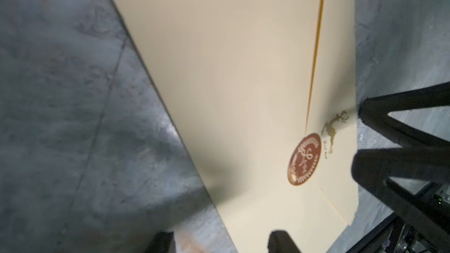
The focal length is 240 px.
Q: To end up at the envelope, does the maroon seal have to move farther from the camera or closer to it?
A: closer
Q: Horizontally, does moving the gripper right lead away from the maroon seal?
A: no
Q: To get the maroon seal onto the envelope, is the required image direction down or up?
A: up
